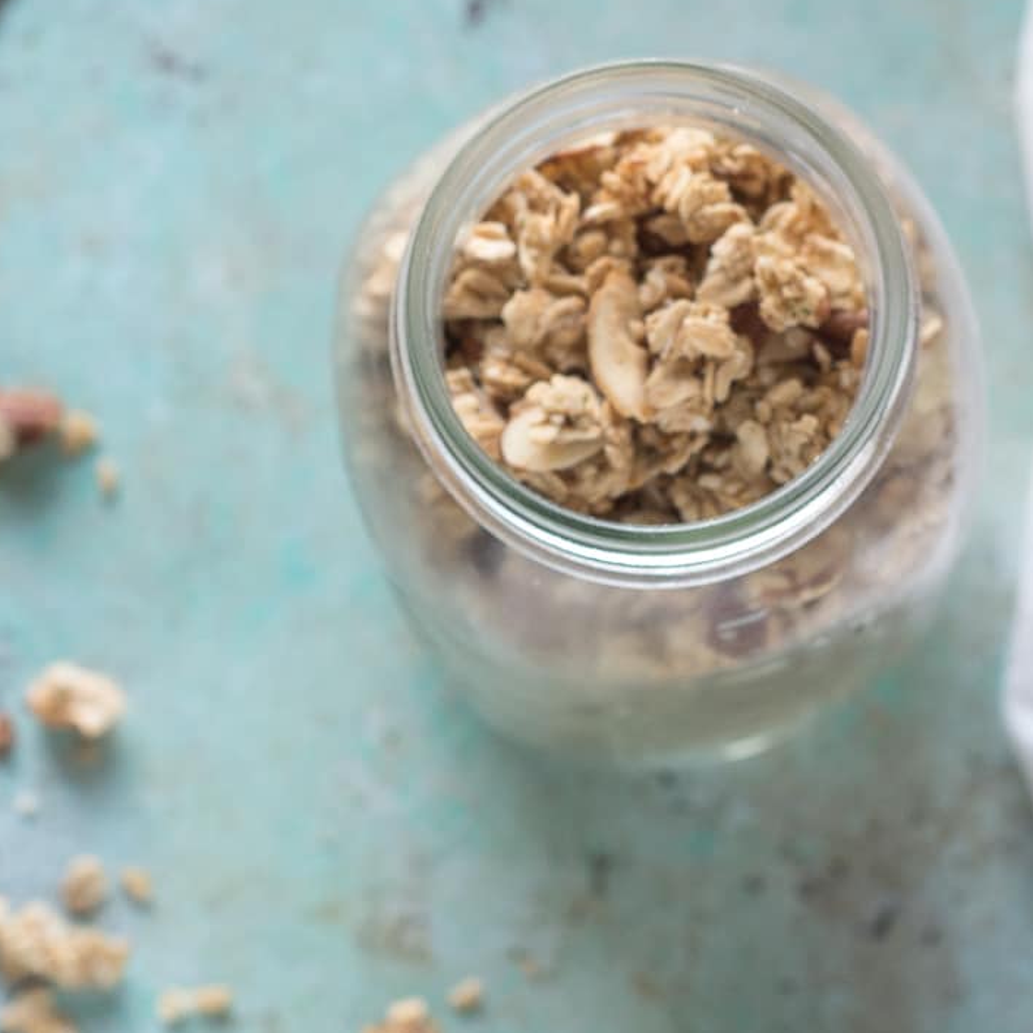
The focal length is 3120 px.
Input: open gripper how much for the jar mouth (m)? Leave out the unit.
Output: 0.075
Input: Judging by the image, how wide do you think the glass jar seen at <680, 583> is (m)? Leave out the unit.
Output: 0.095
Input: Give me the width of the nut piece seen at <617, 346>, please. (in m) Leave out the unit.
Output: 0.008
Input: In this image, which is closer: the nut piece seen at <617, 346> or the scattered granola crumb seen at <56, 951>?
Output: nut piece
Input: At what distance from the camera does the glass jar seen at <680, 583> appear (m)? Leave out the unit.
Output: 0.443
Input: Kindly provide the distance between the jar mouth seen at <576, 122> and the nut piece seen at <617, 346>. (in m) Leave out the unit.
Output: 0.034
